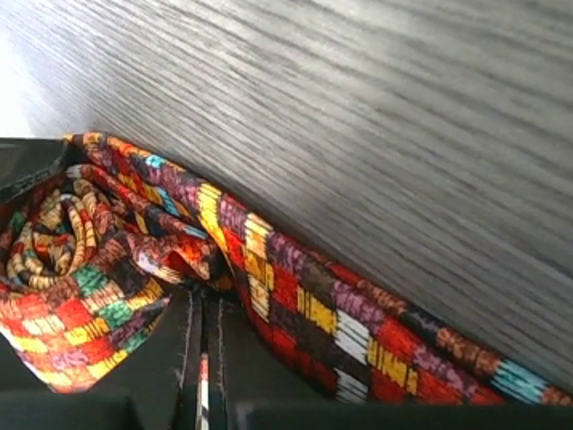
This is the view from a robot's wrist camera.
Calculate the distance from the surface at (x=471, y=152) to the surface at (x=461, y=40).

1.2 centimeters

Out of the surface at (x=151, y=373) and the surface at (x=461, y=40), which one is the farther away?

the surface at (x=151, y=373)

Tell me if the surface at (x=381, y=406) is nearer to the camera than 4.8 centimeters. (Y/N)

Y

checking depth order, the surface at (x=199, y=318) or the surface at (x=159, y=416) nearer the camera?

the surface at (x=159, y=416)

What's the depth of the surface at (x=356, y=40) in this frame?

6.7 centimeters

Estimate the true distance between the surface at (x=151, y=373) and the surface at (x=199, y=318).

3.3 centimeters

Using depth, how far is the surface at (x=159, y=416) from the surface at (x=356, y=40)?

4.7 centimeters

